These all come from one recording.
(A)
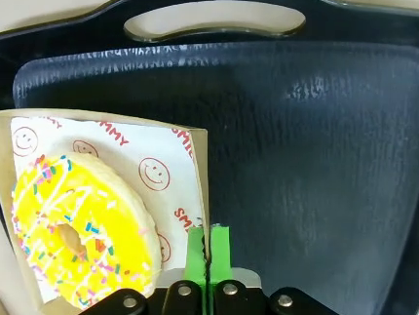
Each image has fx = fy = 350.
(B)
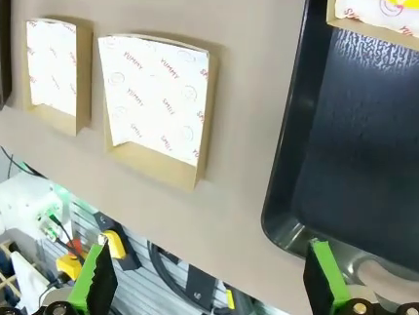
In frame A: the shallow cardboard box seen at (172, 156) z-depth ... 15.7 cm.
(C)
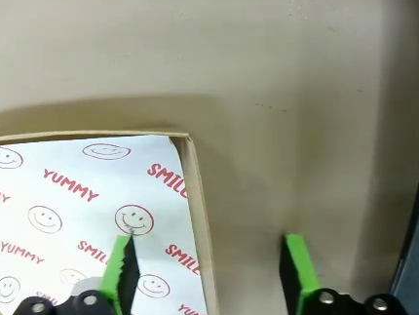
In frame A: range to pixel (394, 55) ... 16.4 cm.
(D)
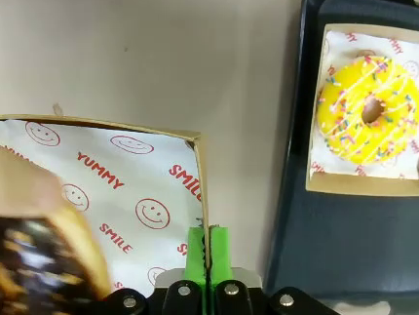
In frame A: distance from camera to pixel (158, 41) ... 16.9 cm.
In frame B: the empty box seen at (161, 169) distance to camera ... 39.1 cm.
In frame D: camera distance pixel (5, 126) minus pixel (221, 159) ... -18.3 cm.
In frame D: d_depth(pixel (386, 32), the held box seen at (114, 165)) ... 10.3 cm.
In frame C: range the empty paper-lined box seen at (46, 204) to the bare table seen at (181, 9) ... 10.2 cm.
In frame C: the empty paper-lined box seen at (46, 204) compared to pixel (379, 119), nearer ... Pixel (379, 119).
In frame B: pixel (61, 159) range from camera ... 52.5 cm.
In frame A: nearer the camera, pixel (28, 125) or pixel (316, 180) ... Pixel (28, 125).
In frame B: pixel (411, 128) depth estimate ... 24.8 cm.
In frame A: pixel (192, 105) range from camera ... 18.5 cm.
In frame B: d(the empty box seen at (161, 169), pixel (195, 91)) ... 9.7 cm.
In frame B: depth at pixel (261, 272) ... 38.3 cm.
